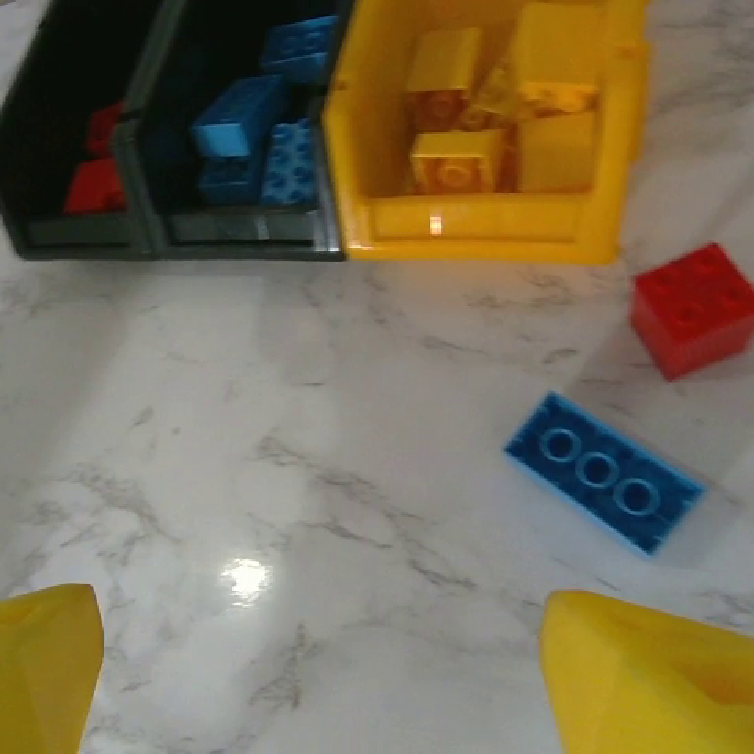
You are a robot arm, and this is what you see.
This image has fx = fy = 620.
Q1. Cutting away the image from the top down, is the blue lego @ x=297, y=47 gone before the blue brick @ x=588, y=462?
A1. yes

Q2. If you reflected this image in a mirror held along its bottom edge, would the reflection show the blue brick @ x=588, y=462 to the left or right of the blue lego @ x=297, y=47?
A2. right

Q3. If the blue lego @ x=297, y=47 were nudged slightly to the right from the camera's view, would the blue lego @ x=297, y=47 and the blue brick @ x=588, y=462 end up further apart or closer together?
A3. closer together

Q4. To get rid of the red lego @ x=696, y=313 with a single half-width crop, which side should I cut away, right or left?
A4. right

